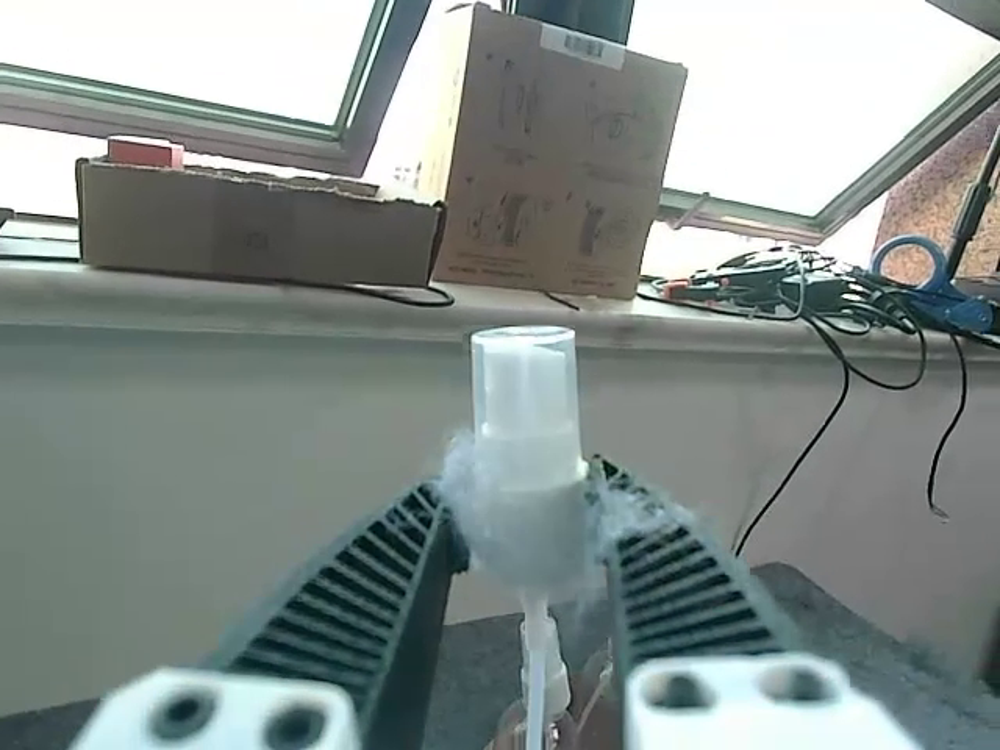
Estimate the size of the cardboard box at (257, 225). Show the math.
Actual span ~ 18.9 cm
Endpoints: (79, 212), (437, 240)
Apparent span = sqrt((437 - 79)**2 + (240 - 212)**2) = 359 px
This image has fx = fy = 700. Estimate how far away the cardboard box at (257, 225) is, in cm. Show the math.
Depth = focal length * actual span / apparent span = 700 * 18.9 / 359 = 36.9 cm
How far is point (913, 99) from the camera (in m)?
1.117
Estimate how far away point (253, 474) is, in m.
0.447
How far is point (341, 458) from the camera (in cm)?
47.6
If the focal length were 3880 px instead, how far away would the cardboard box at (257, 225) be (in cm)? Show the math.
Depth = focal length * actual span / apparent span = 3880 * 18.9 / 359 = 204.3 cm
